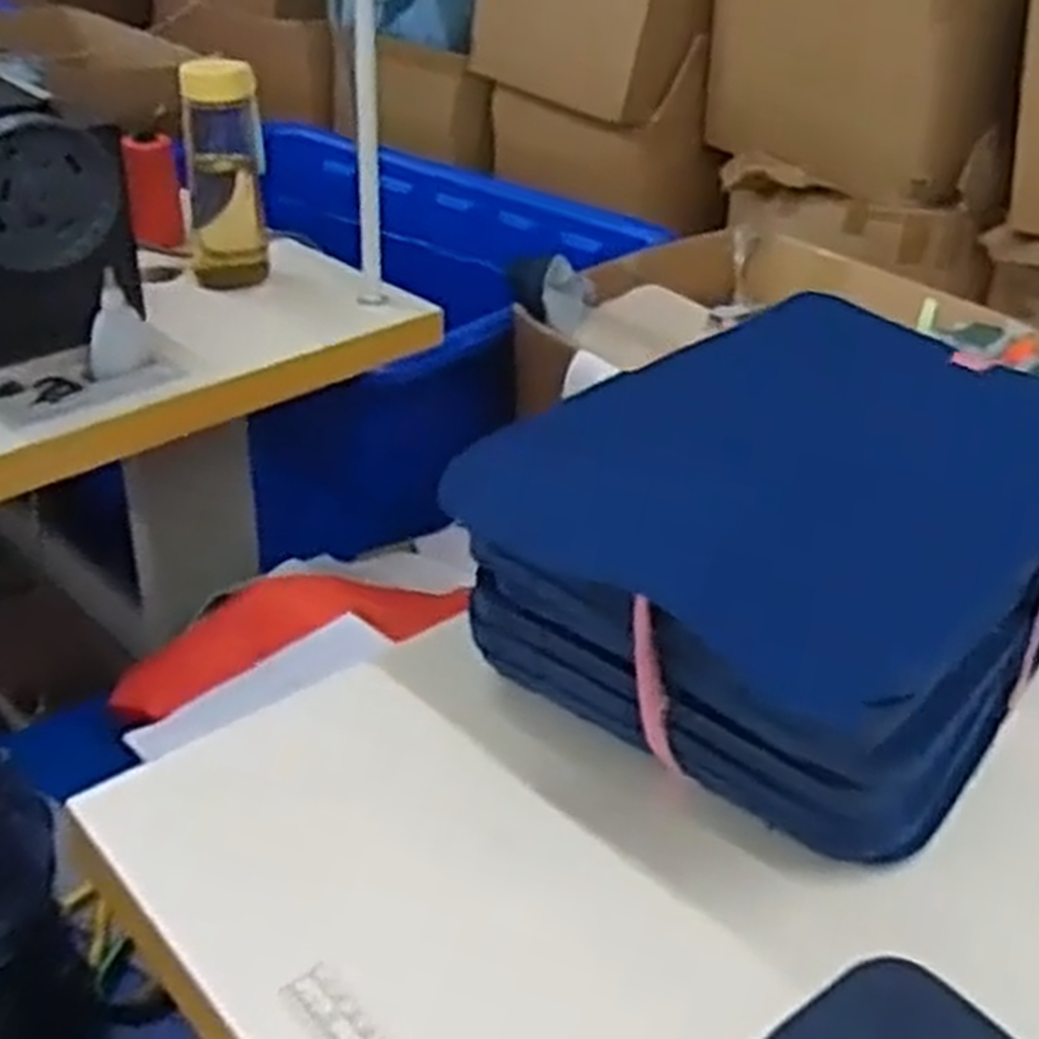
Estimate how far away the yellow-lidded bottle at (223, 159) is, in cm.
116.3
